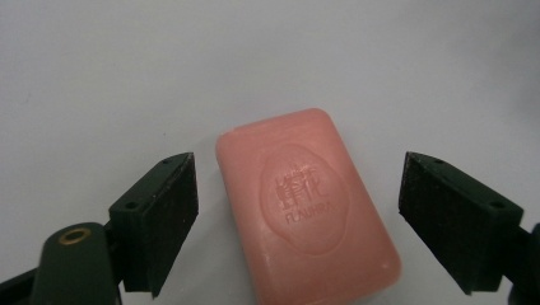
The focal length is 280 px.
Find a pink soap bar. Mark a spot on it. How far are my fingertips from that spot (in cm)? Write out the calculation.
Where the fingertips would meet: pixel (295, 168), depth ≈ 11.2 cm
Pink soap bar: pixel (321, 254), depth ≈ 9.3 cm
Ahead = object depth − fingertip depth = 9.3 − 11.2 = -1.9 cm
Right of the fingertips ≈ 0.7 cm
Down from the fingertips ≈ 2.8 cm
Distance = √(ahead² + right² + down²) = √((-1.9)² + 0.7² + 2.8²) = 3.5 cm
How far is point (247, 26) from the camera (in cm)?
18.4
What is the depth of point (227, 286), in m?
0.113
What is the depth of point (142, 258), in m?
0.065
